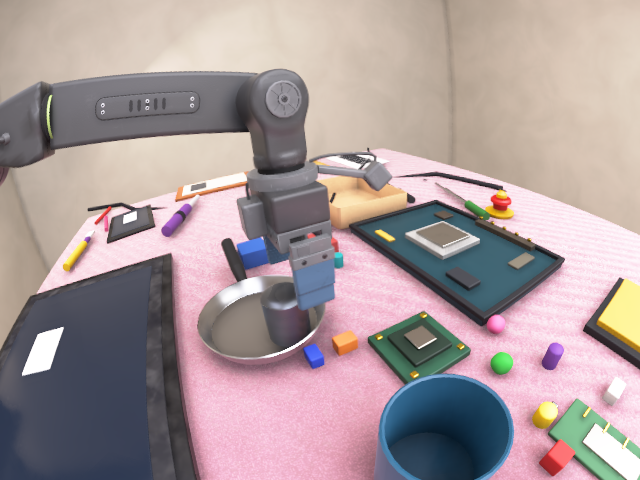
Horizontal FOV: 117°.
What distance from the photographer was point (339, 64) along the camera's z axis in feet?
7.086

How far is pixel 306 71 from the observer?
208.4 cm

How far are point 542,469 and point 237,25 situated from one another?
2.424 meters

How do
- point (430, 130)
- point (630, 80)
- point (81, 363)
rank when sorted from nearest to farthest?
point (81, 363) → point (630, 80) → point (430, 130)

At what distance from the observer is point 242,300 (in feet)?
1.469

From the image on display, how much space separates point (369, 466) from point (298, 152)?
286 millimetres

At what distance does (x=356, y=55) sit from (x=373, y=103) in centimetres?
43.2

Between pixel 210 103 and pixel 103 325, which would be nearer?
pixel 210 103

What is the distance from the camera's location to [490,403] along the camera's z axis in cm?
17.7

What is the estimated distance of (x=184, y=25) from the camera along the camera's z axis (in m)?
1.599

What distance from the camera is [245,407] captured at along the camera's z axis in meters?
0.285

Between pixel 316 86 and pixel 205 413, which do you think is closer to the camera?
pixel 205 413

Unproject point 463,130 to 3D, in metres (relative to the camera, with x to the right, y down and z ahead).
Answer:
(1.419, -1.083, 2.736)

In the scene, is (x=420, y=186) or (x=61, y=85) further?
(x=420, y=186)

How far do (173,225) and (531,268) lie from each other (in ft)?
2.508

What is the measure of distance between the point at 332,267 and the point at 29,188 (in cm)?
241.5

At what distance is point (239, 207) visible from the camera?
0.291 meters

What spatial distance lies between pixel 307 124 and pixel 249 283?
6.641 ft

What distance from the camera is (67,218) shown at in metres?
1.715

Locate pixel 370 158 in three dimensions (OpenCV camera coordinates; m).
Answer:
(0.199, -0.321, 1.192)

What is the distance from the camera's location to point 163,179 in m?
1.956

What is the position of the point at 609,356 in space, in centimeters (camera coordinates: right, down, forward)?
(35.9, 14.5, 24.9)

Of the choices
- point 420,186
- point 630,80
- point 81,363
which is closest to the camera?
point 81,363
